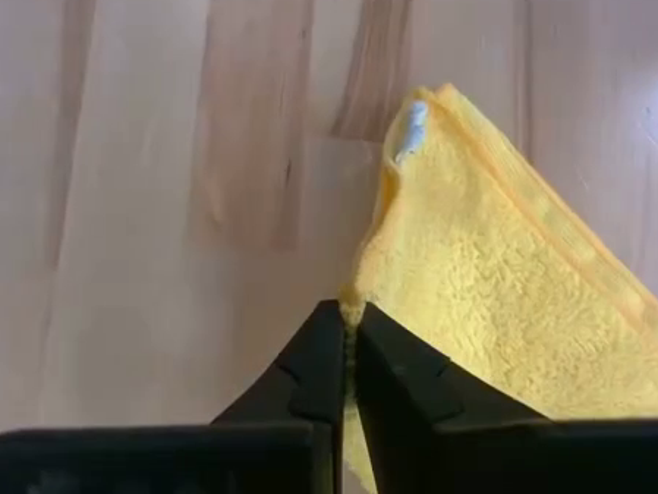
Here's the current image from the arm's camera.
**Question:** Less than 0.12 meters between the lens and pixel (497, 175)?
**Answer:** No.

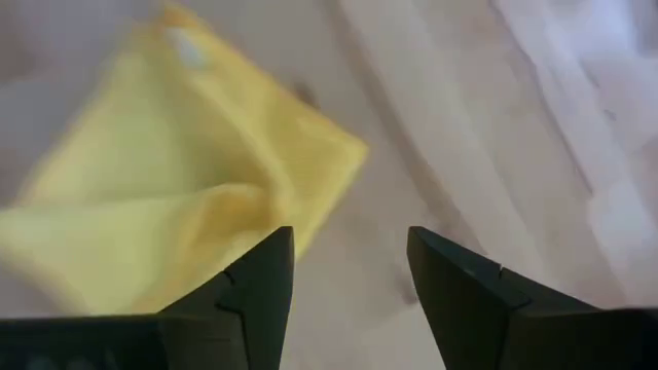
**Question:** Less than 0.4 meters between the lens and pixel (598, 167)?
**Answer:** Yes.

